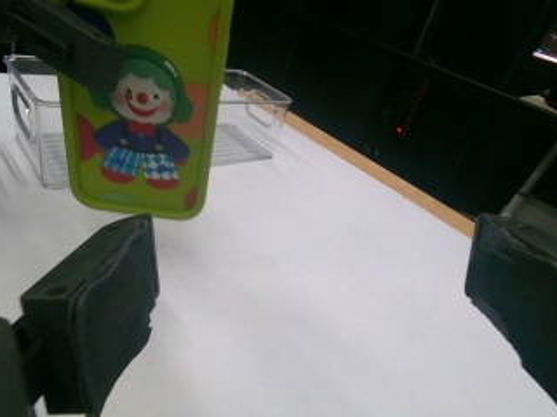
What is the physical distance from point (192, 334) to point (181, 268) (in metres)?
0.056

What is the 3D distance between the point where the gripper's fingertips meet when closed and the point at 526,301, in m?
0.057

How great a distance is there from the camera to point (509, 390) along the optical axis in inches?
10.23

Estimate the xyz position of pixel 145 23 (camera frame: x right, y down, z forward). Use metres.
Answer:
(-0.059, -0.081, 0.165)

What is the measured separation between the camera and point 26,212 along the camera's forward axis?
10.74 inches

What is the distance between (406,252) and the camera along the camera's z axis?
0.369 m

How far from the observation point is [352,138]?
66.34 inches

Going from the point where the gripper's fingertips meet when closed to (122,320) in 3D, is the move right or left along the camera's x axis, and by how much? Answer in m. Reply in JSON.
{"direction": "left", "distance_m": 0.038}

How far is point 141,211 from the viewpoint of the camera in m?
0.221

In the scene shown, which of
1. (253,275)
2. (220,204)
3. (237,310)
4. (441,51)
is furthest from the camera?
(441,51)

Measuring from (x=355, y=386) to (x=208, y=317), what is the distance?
0.330 ft

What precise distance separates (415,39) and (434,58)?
0.128 m

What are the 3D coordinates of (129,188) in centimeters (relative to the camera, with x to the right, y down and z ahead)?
(-8.4, -1.1, 21.3)

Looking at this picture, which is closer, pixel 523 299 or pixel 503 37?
pixel 523 299

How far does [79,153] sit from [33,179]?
0.470 ft

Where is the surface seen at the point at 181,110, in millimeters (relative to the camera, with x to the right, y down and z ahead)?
(-48, -49, 188)

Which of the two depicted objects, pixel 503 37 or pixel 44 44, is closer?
pixel 44 44

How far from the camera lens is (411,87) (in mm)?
1900

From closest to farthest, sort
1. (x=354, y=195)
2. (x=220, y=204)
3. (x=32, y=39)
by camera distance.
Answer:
(x=32, y=39) → (x=220, y=204) → (x=354, y=195)

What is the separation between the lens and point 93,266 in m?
0.063

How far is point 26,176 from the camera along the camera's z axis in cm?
30.7

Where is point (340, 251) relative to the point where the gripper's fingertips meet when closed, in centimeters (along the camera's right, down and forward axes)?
(4.7, 3.2, 22.8)

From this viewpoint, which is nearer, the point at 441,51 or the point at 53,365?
the point at 53,365

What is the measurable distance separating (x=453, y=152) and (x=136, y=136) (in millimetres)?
1775

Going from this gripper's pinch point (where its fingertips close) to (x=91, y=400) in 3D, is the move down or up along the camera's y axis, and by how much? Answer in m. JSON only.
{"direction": "down", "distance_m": 0.025}

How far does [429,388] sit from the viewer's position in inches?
9.53

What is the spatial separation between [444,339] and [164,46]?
271mm
